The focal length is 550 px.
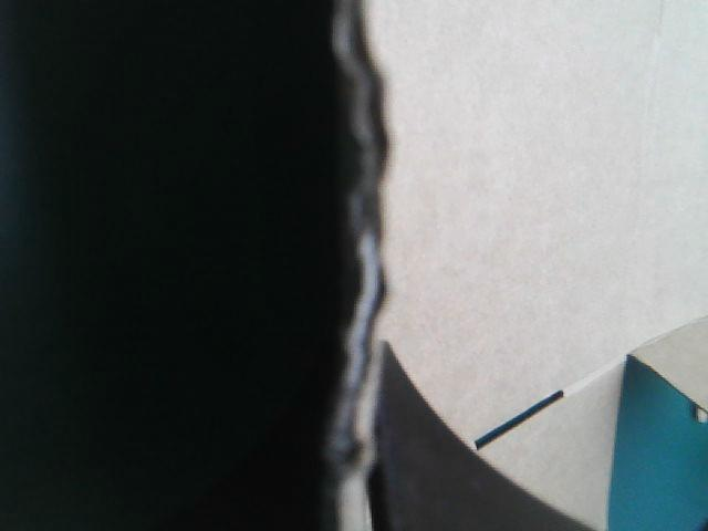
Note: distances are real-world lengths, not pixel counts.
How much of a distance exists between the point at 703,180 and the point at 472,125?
0.207 m

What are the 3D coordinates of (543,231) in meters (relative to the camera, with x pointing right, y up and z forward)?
(0.074, 0.002, 0.210)

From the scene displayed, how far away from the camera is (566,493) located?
260mm

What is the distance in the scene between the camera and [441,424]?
0.084 metres

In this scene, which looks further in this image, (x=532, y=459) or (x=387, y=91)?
(x=532, y=459)

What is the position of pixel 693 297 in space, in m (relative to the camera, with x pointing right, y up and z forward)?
(0.203, -0.035, 0.327)

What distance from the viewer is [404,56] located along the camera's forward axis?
14.8cm

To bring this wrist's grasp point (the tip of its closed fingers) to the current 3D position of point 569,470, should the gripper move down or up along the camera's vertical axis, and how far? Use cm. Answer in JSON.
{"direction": "down", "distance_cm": 7.7}

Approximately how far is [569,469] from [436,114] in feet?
0.621

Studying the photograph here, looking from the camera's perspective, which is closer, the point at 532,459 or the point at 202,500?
the point at 202,500

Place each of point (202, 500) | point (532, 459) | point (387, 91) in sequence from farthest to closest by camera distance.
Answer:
point (532, 459), point (387, 91), point (202, 500)

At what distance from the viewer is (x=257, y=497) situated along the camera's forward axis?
65mm

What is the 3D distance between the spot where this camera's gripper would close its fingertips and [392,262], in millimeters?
48

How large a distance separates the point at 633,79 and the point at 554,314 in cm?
10.6

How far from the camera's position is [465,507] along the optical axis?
6.1cm

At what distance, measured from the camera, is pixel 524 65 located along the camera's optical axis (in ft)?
0.602

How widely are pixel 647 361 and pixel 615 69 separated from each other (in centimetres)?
15.5

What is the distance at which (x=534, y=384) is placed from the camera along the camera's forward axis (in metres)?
0.225

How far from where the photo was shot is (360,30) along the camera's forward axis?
0.451ft

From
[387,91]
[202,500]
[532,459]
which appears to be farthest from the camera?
[532,459]

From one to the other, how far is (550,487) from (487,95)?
0.590 ft

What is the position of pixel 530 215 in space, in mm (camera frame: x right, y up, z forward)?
(67, 8, 202)

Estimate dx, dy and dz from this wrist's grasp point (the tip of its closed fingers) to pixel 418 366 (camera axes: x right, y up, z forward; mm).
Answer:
(21, -10, 56)

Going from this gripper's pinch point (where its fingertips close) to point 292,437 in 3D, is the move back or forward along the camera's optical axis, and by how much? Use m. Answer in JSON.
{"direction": "back", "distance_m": 0.040}

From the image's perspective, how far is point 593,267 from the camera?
0.790ft

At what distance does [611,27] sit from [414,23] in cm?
11.0

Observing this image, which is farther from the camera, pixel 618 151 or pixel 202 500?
pixel 618 151
